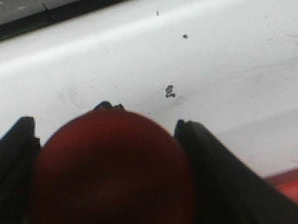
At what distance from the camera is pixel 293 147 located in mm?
253

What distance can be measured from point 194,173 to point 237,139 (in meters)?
0.15

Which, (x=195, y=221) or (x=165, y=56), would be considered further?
(x=165, y=56)

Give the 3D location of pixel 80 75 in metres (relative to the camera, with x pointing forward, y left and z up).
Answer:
(0.259, 0.042, 0.022)

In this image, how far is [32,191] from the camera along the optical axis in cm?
10.0

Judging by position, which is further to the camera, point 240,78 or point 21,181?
point 240,78

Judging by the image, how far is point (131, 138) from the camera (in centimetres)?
10.1

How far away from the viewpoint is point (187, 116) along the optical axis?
10.11 inches

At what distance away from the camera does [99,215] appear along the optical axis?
97 mm

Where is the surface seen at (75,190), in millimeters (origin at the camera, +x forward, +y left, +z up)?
(98, 17, -17)

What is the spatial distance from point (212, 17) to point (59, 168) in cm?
18.8

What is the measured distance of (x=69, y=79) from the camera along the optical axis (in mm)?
258

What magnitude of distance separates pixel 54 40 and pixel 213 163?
18.7cm

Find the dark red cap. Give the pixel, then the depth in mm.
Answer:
(113, 191), 98 mm

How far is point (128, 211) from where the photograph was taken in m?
0.10

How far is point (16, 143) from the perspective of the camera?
10.2cm
